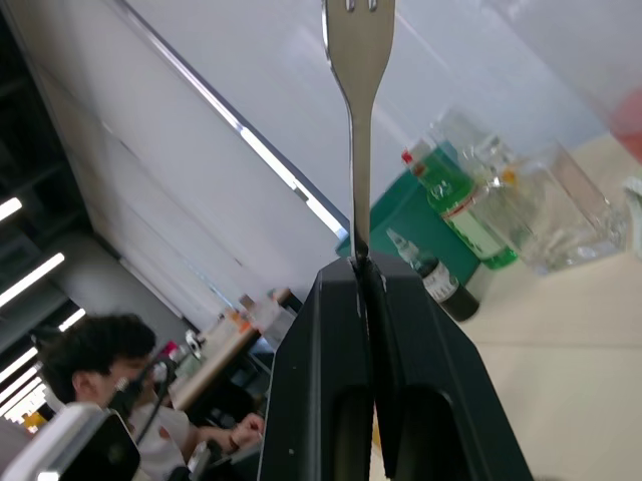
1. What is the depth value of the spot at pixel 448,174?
about 19.8in
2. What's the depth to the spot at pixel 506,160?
about 15.9in
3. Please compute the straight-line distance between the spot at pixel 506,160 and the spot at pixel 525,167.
about 0.8in
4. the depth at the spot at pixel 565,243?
about 16.0in
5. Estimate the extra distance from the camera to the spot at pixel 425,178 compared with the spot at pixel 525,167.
about 4.7in
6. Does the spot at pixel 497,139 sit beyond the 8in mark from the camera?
yes
